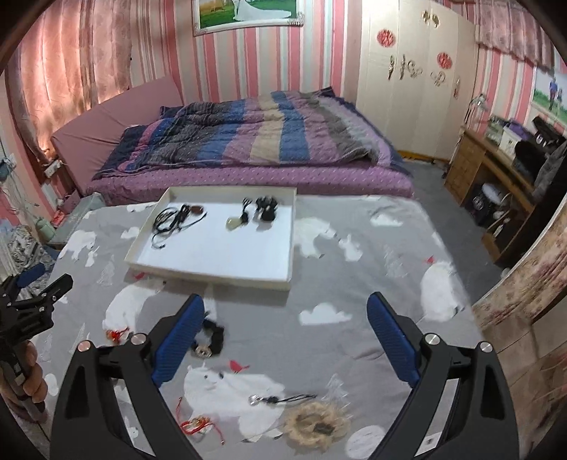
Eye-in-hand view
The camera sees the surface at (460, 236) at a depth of 56 inches.
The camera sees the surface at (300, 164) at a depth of 43 inches.
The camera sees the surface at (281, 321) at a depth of 13 inches.
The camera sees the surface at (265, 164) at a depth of 44 inches.
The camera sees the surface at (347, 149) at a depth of 43 inches.
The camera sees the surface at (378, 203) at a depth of 20 inches.
